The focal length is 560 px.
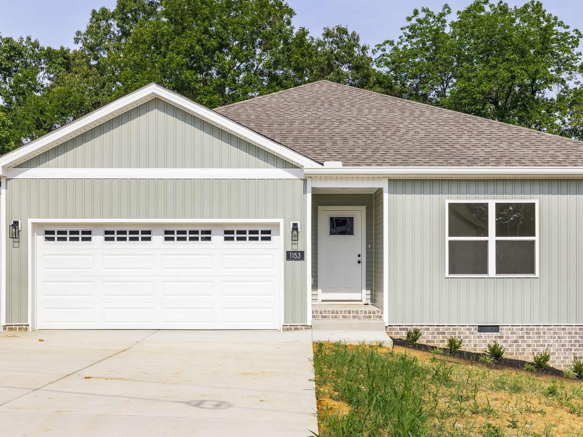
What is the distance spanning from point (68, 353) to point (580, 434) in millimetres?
6646

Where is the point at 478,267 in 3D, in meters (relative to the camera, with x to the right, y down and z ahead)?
(3.50, 0.91, 10.39)

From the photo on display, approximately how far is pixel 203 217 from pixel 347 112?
5.03 meters

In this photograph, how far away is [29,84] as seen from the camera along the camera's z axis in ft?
88.7

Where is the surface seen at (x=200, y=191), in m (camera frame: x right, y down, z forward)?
(-1.69, -0.50, 10.40)

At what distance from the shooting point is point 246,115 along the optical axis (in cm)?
1344

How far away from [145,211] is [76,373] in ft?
13.7

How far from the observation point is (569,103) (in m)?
25.2

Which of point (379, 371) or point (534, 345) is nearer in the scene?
point (379, 371)

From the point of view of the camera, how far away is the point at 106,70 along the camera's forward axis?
2990 cm

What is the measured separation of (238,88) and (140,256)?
16.3 meters

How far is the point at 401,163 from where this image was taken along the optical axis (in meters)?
10.4

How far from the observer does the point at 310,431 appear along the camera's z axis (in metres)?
4.49

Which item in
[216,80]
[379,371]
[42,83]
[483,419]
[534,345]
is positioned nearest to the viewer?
[483,419]

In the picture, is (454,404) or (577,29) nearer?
(454,404)

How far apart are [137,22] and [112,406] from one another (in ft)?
107

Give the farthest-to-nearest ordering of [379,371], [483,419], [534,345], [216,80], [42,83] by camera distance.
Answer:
[42,83]
[216,80]
[534,345]
[379,371]
[483,419]

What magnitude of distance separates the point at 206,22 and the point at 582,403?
24038 mm

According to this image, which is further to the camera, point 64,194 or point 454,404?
point 64,194

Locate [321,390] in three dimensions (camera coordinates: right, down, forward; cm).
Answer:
(33, 184, 596)

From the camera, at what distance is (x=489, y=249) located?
408 inches

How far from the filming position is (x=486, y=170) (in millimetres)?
10220

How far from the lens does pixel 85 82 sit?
27.5m
